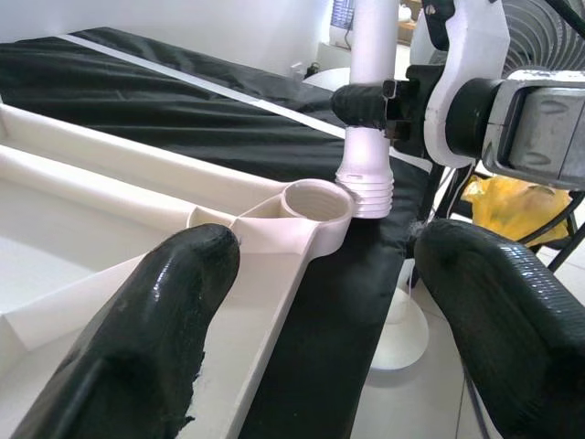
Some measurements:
### Please verify whether the lens is less than 24 centimetres from pixel <137, 185>. Yes or no?
no

### I need the actual distance from pixel <137, 185> to pixel <304, 194>, not the on-screen one. I need it in cm. Tell me briefly.
Roughly 15.8 centimetres.

### In this image, which is closer: pixel <479, 219> or pixel <262, 184>? Tell me briefly.
Pixel <262, 184>, by the look of it.

### Tell me how much more distant pixel <268, 169> is than pixel <333, 205>. I need it in cm. Tell me briefly.
6.5 centimetres more distance.

### Does pixel <304, 194> fall at a range of less than 18 centimetres from the camera? Yes or no?
no

### How far off is pixel <279, 179> from whoever took this picture (cm)? Tell me briefly.
It's roughly 37.6 centimetres from the lens.

### Please determine how far apart pixel <279, 179> and pixel <479, 219> are. I need it in cm. Tell me briefly.
About 83.1 centimetres apart.

